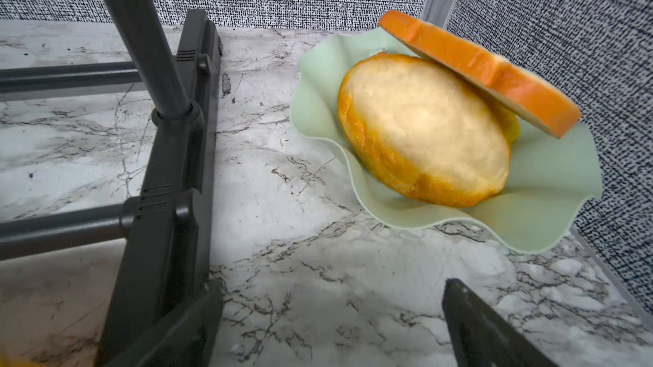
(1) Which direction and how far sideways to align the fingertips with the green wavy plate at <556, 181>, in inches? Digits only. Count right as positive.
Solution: +5.5
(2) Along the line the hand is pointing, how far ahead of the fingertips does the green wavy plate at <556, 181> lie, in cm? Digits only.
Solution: 6.9
